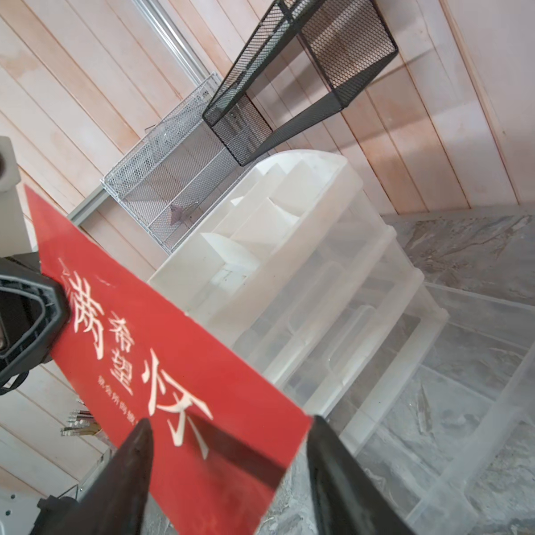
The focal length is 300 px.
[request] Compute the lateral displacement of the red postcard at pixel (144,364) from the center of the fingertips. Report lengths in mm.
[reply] 33 mm to the left
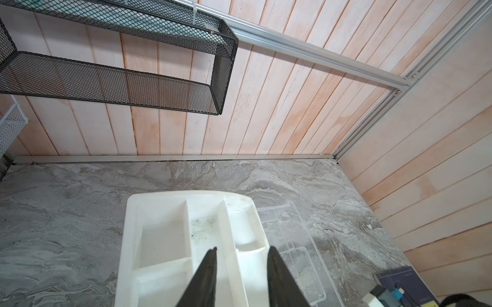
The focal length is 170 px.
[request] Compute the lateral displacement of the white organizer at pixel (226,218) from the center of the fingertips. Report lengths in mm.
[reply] 20 mm to the left
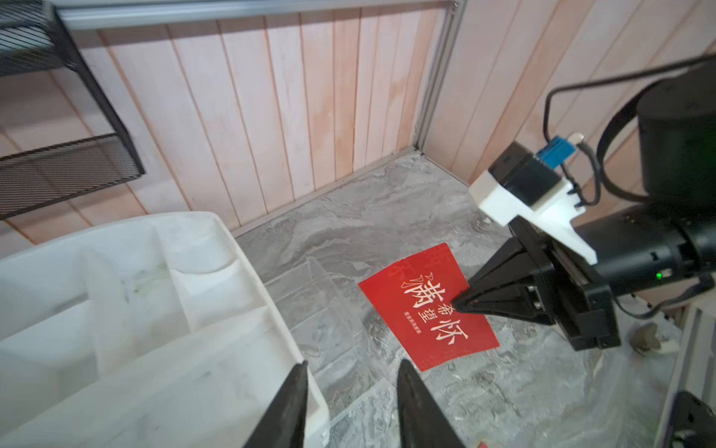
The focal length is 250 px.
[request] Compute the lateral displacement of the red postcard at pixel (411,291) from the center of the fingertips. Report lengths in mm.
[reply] 57 mm to the right
